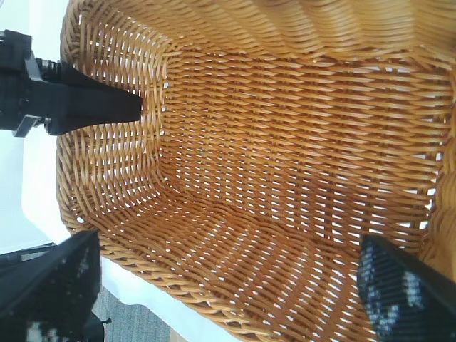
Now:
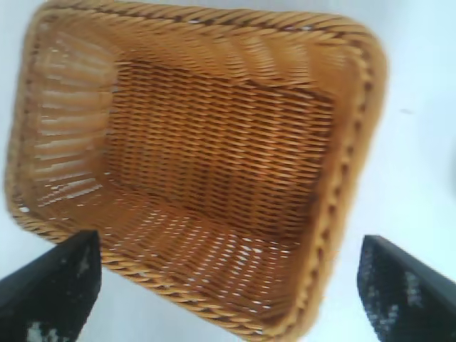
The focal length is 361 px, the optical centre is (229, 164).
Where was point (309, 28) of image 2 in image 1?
out of view
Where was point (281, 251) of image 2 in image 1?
hidden
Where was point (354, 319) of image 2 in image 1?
out of view
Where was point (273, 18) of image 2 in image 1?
out of view
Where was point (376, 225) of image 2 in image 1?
out of view
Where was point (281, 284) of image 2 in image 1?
hidden
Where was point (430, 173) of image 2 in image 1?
out of view
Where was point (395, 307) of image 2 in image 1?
on the gripper
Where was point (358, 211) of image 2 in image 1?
out of view
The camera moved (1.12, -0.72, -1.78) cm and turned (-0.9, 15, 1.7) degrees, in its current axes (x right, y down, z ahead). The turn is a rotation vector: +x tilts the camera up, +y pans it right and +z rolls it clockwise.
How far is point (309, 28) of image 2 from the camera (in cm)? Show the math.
Same point in image 1: out of view, so can't triangulate
Depth by eye ≈ 19.9 cm
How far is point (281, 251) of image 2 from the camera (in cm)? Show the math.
Same point in image 1: hidden, so can't triangulate
Depth by eye ≈ 28.1 cm
